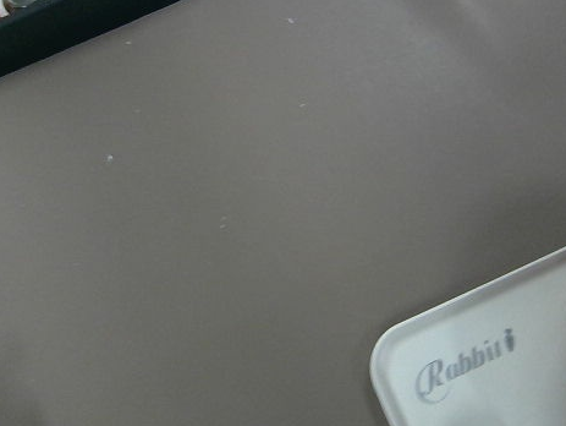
Question: Depth reading at the spot at (511, 244)?
Answer: 472 millimeters

Question: What depth would a depth sensor at the camera report for the spot at (495, 190)?
Answer: 488 millimeters

Question: What's the spatial distance between the spot at (105, 116) and the spot at (547, 17)?
Answer: 434 millimeters

Question: What's the spatial distance between the spot at (109, 411) and the spot at (495, 190)?
Answer: 362 millimeters

Question: From the spot at (543, 350), how far is the spot at (539, 373)?
Answer: 18 millimeters

Question: Which is the more distant of the spot at (543, 350) and the spot at (547, 17)?
Answer: The spot at (547, 17)

Question: How far away from the viewer does the spot at (105, 116) sit?
Answer: 528 millimeters

